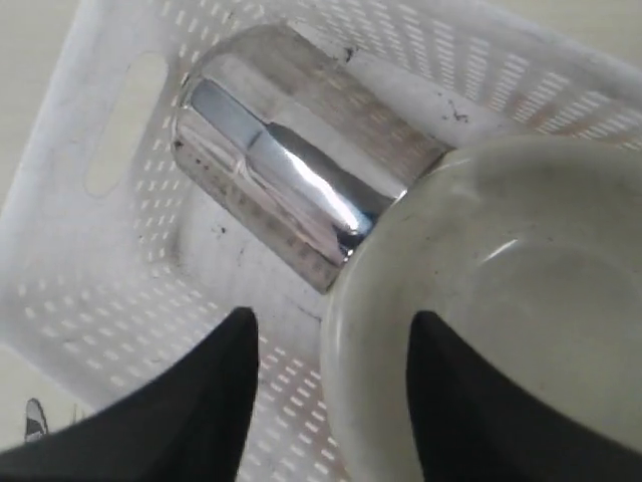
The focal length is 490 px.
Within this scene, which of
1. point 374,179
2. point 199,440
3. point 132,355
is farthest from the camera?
point 132,355

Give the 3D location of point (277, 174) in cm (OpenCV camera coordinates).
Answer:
(-1.3, -1.4, 15.0)

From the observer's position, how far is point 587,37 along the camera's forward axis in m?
0.18

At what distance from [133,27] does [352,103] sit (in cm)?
6.7

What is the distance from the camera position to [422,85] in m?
0.20

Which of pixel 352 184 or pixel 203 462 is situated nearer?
pixel 203 462

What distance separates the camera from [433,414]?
0.10 m

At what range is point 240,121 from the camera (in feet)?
0.50

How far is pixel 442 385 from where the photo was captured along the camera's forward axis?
0.297 feet

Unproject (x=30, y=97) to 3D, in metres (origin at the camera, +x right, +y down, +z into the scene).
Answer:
(-0.148, -0.063, 0.255)

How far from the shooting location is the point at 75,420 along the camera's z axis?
26.5cm

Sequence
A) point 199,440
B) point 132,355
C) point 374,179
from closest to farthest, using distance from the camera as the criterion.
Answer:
point 199,440 < point 374,179 < point 132,355

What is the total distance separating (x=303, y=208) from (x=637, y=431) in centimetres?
14.1

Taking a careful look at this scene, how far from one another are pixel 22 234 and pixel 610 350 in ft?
0.66

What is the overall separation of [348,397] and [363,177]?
0.07 meters

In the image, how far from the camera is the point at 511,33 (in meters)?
0.12

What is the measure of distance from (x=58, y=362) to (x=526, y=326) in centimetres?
16.0

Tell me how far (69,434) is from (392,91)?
175 millimetres

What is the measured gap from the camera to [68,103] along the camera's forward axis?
5.63 inches

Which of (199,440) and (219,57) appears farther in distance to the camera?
(219,57)

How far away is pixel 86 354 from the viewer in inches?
6.29

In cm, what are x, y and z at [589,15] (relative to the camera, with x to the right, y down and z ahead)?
(9.9, -7.5, 18.3)

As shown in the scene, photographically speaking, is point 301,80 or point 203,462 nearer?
point 203,462
